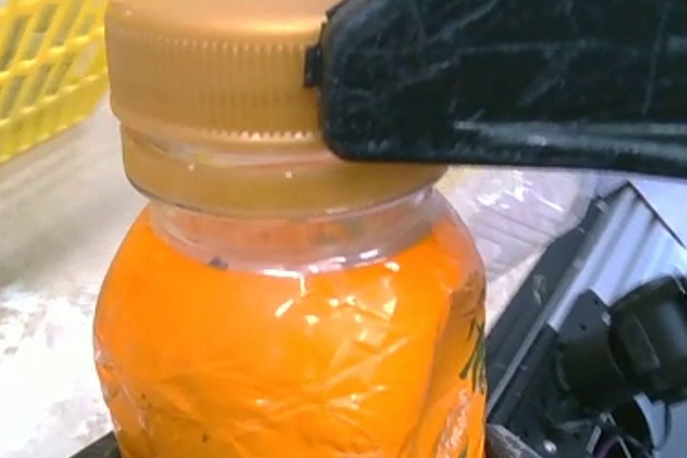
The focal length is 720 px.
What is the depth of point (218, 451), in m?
0.084
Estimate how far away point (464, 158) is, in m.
0.067
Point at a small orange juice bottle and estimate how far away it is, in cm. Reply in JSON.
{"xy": [290, 424], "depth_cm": 8.2}
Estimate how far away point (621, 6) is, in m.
0.061
